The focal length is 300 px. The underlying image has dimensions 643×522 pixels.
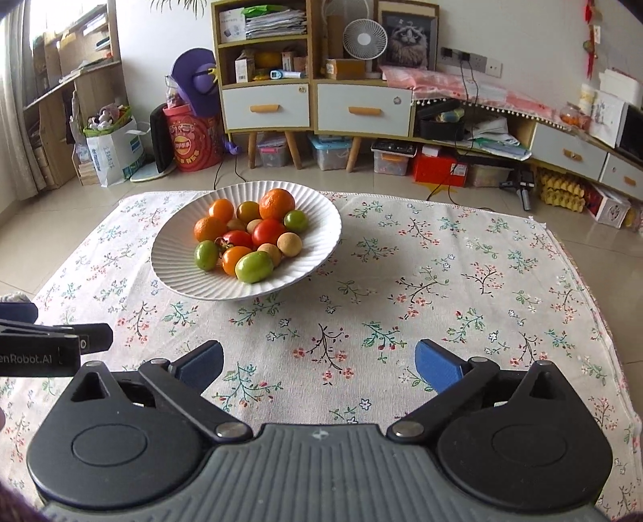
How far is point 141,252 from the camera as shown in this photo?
0.35 meters

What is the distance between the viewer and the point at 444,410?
62 millimetres

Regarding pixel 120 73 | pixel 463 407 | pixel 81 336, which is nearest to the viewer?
pixel 463 407

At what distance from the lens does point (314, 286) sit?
0.30 m

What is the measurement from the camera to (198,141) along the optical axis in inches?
48.38

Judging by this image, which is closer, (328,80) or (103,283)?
(103,283)

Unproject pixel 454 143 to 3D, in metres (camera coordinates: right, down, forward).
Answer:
(0.532, -0.508, 1.015)

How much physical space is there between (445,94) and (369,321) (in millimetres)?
1036

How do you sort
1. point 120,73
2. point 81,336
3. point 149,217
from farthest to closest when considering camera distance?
1. point 120,73
2. point 149,217
3. point 81,336

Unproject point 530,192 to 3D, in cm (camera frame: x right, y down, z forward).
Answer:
(90.6, -34.3, 101.6)

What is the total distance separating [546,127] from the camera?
2.776ft

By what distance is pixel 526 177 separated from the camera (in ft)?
3.30

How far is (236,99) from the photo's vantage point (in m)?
1.03

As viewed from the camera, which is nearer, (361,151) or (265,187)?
(265,187)

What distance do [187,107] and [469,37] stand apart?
1310 mm

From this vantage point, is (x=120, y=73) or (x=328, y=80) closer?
(x=328, y=80)

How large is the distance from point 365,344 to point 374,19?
132.3cm

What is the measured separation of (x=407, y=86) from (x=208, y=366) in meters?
1.14

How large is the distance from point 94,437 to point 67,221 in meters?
1.66

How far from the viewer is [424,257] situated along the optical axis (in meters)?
0.34

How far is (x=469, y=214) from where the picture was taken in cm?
39.8

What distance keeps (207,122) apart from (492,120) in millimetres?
1255

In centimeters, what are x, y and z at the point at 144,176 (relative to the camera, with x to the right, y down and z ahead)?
(-90.2, -49.7, 130.2)
